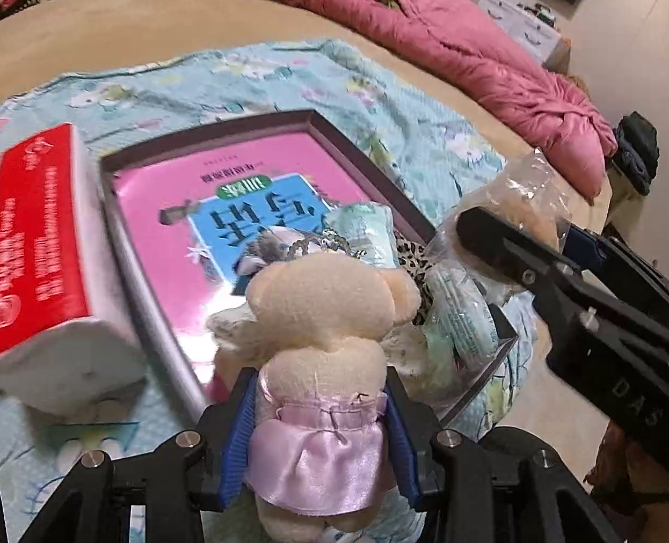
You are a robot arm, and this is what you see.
> Which has the larger depth value, point (x=139, y=93) or point (x=563, y=231)?
1) point (x=139, y=93)
2) point (x=563, y=231)
1)
> What's nearer the camera in this picture, point (x=387, y=156) or point (x=271, y=317)?
1) point (x=387, y=156)
2) point (x=271, y=317)
2)
> From where this photo was taken, how far away is point (x=155, y=362)?
1) 17.7 cm
2) 8.7 cm
3) 72.9 cm
4) 35.9 cm
1)
